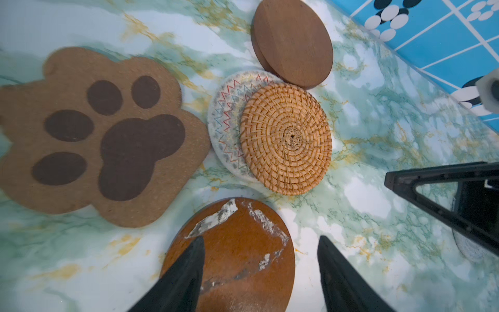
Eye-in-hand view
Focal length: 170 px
Cam-frame fingertip up/down to face the rattan coaster located at [286, 139]: up
the crochet coaster located at [227, 121] lateral offset from the jaws: 28 mm to the left
EE vertical move in image to aim at the crochet coaster located at [227, 121]: up
